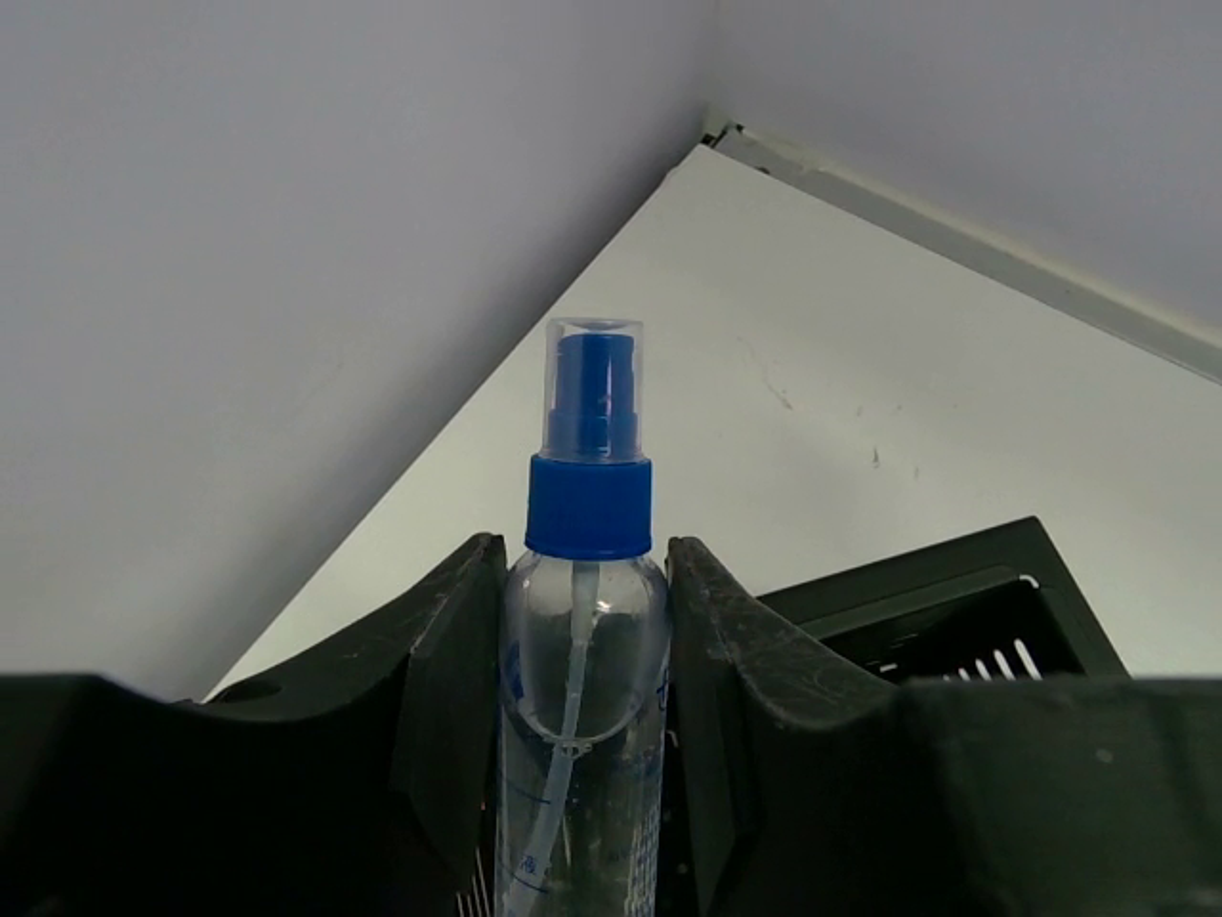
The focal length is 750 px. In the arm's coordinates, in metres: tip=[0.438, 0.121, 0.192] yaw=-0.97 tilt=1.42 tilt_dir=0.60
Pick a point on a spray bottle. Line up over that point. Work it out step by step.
Spray bottle: pixel (583, 503)
Spot straight below the gripper: (586, 550)
Error right in the image ≈ 0.000 m
Error up in the image ≈ -0.004 m
Image right, in the arm's axes = (cos(yaw), sin(yaw)) = (cos(-0.97), sin(-0.97)) = (0.565, -0.825)
Image up, in the arm's axes = (-sin(yaw), cos(yaw)) = (0.825, 0.565)
Move = error right · image right + error up · image up = 0.000 · (0.565, -0.825) + (-0.004) · (0.825, 0.565) = (-0.003, -0.002) m
Goal = tip + move = (0.438, 0.121) + (-0.003, -0.002) = (0.435, 0.119) m
Length of the move = √((-0.003)² + (-0.002)²) = 0.004 m
Lined up before moving (within 0.02 m)? 0.004 < 0.02, so yes
